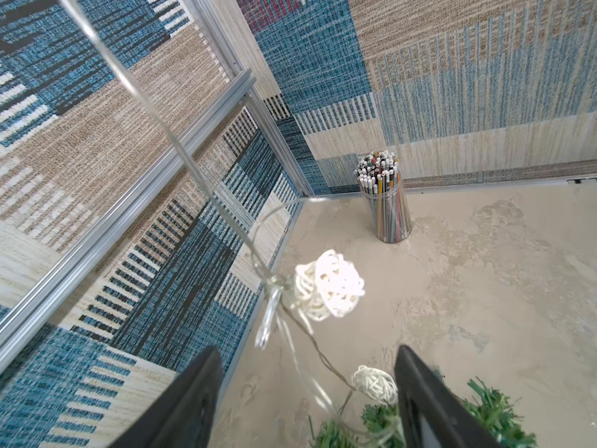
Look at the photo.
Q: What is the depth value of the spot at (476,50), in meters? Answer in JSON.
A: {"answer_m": 0.414}
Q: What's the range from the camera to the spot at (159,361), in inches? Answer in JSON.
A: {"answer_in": 19.2}
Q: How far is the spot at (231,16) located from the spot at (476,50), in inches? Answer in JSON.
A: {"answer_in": 19.2}
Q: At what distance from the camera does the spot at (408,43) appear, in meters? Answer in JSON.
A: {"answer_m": 0.444}
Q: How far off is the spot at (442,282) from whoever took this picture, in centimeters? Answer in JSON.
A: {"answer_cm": 47.1}
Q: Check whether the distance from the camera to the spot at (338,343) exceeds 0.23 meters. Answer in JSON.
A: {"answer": true}
